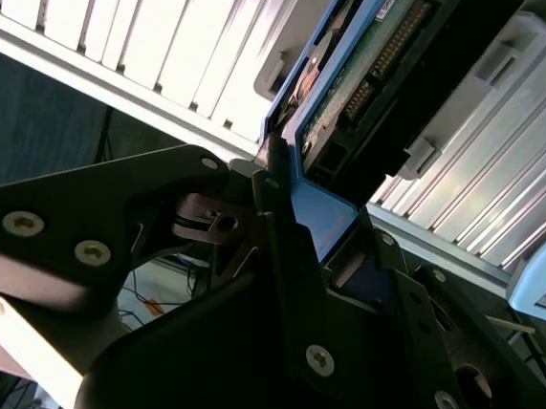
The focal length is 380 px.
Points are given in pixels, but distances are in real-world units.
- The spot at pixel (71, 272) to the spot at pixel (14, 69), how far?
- 1.456 m
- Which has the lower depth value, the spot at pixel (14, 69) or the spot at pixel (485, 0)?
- the spot at pixel (485, 0)
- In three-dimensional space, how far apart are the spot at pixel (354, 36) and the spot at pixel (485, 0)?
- 0.047 m
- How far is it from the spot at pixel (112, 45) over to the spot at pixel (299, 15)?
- 0.184 m
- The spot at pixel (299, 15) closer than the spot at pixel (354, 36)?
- no
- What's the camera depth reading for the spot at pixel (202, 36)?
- 0.364 m
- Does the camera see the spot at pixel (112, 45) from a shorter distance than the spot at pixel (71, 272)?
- no
